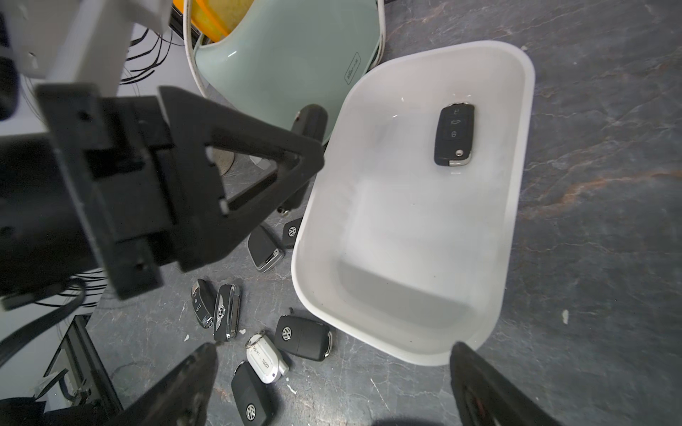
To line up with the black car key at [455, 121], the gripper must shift right.
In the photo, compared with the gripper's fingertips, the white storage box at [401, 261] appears higher.
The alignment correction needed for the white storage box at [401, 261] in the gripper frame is 6.5 centimetres right and 5.7 centimetres down.
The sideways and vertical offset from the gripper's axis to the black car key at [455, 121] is 12.0 centimetres right and 5.7 centimetres up.
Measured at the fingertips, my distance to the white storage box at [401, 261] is 15.4 centimetres.
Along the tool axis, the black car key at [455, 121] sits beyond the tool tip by 18.9 centimetres.
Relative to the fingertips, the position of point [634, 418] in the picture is lower.
